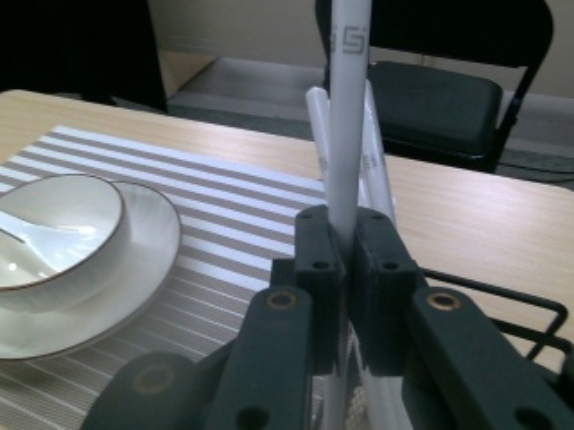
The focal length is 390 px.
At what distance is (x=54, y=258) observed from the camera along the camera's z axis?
30.4cm

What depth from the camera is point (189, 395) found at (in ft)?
0.176

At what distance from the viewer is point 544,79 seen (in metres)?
1.287

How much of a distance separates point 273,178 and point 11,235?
23.7 centimetres

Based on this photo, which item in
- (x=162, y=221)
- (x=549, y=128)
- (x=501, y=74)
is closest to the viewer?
(x=162, y=221)

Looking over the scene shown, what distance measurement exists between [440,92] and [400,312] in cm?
104.5

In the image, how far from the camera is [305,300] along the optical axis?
7.0 cm

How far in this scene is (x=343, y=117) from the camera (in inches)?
3.28

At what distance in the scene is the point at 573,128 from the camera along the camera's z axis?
59.53 inches

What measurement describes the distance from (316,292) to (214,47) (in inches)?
70.00

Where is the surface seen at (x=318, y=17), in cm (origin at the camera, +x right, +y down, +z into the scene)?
(6.6, -41.4, 80.6)

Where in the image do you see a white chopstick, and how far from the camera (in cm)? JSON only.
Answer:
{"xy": [347, 108], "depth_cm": 8.3}

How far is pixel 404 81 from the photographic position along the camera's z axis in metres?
1.041

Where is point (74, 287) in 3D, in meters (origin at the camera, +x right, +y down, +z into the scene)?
(-0.142, 0.049, 0.266)

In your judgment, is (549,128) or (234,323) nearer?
(234,323)

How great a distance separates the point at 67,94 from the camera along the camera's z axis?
1.712 m

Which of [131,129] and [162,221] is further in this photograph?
[131,129]

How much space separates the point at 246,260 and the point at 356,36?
0.284 m
